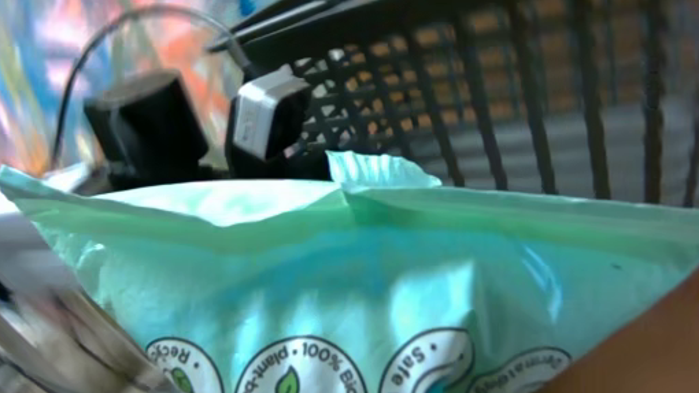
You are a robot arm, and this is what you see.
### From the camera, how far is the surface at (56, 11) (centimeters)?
101.6

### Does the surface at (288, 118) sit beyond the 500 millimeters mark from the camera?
no

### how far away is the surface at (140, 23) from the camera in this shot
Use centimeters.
95.1

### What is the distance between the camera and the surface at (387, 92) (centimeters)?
35.1

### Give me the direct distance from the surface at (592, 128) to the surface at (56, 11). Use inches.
46.0

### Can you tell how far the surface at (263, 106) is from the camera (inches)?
9.5

